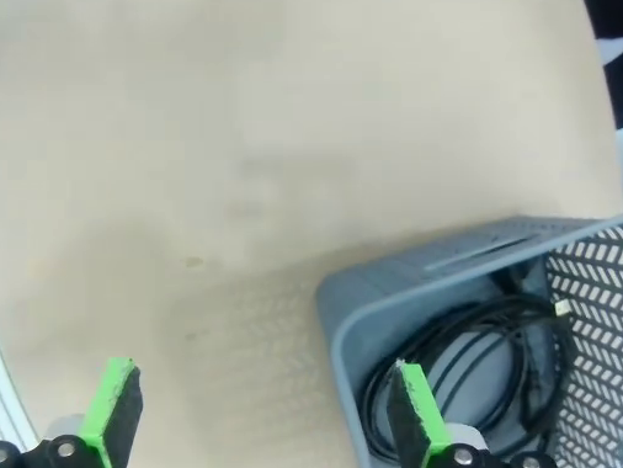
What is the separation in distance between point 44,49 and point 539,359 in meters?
0.503

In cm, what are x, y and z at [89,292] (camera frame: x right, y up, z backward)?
(-17.1, -4.4, -31.5)

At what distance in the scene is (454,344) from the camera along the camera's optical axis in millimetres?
356

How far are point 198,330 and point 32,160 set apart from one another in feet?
0.615

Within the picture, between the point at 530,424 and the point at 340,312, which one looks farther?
the point at 530,424

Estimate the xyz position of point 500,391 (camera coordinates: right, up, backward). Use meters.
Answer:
(0.174, -0.142, -0.368)

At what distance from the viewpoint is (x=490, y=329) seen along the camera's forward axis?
0.348m

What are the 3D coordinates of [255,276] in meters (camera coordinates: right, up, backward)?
(-0.042, -0.032, -0.331)

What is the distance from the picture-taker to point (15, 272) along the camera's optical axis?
1.000 ft

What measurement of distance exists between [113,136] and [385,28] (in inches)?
8.77

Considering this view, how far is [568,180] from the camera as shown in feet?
1.178

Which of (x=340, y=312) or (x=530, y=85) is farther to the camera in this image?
(x=530, y=85)

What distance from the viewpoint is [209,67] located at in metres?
0.309

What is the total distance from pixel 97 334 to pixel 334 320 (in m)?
0.199

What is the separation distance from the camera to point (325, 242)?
335 millimetres

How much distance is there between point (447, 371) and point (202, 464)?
224mm

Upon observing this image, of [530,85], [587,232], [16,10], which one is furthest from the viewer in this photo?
[530,85]

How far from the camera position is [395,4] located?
0.322m

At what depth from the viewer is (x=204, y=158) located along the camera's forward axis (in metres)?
0.317

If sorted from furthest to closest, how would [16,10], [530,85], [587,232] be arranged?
1. [530,85]
2. [16,10]
3. [587,232]

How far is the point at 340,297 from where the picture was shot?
266 mm

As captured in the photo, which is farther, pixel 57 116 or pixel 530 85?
pixel 530 85

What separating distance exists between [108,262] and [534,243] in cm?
29.2
